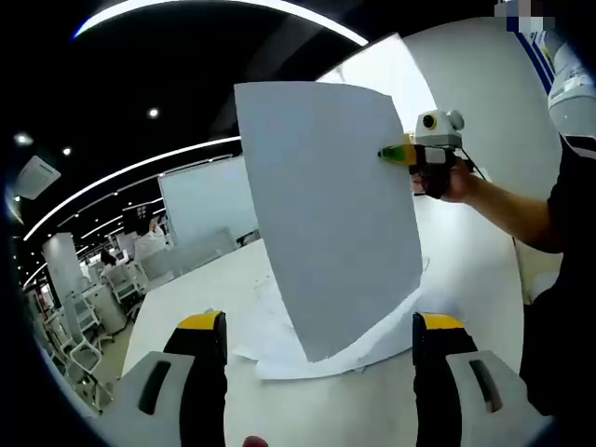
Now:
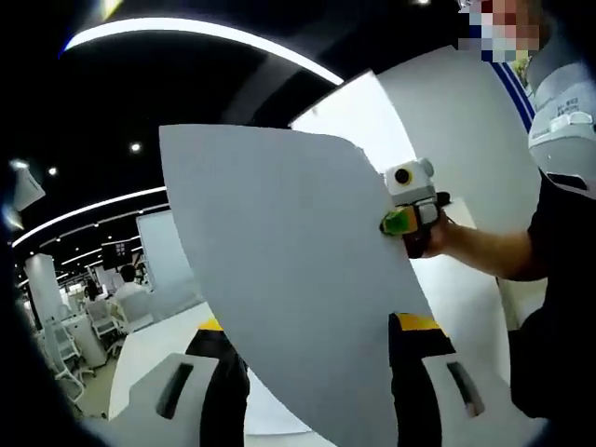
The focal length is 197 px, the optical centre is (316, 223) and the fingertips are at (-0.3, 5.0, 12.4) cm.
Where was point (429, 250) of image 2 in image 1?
[448, 195]
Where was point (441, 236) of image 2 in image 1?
[462, 185]
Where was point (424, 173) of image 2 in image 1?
[448, 123]
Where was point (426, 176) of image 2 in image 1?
[451, 127]
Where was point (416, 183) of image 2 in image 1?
[440, 130]
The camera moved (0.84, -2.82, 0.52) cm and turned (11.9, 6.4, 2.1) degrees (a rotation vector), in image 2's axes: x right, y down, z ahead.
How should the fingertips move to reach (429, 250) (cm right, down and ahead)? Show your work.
Match in image 1: (448, 195)
Lens distortion: too large to triangulate
Estimated depth ~ 28.9 cm
Right of the camera ~ 19.0 cm
Down from the camera ~ 4.4 cm
Offset = (right, down, depth) - fingertips = (19.0, 4.4, 28.9) - (-0.3, 5.0, 12.4) = (19.3, -0.6, 16.5) cm
If I closed now, would that point be between the fingertips? no
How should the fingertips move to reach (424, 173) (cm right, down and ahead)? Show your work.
Match in image 1: (448, 123)
Lens distortion: too large to triangulate
Estimated depth ~ 25.9 cm
Right of the camera ~ 16.3 cm
Down from the camera ~ -7.6 cm
Offset = (right, down, depth) - fingertips = (16.3, -7.6, 25.9) - (-0.3, 5.0, 12.4) = (16.6, -12.6, 13.5) cm
If I closed now, would that point be between the fingertips? no
